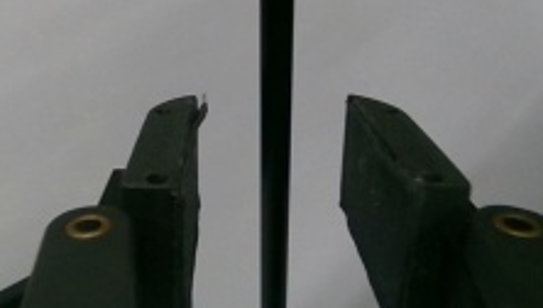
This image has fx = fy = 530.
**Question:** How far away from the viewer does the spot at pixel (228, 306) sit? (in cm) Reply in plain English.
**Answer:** Seen from the camera, the spot at pixel (228, 306) lies at a depth of 18.1 cm.

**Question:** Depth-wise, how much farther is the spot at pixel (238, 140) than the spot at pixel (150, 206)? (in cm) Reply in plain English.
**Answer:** The additional distance from the camera to the spot at pixel (238, 140), beyond the spot at pixel (150, 206), is 14.6 cm.

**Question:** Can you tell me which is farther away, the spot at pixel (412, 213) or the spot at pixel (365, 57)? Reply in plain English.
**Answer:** Of the pair the spot at pixel (412, 213) and the spot at pixel (365, 57), the one farther out is the spot at pixel (365, 57).

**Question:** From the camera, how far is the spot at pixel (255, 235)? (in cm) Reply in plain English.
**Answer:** Judging by eye, the spot at pixel (255, 235) is 19.7 cm from the camera.

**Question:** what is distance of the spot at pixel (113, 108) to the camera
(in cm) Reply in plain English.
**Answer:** The scene depth at the spot at pixel (113, 108) is 22.8 cm.

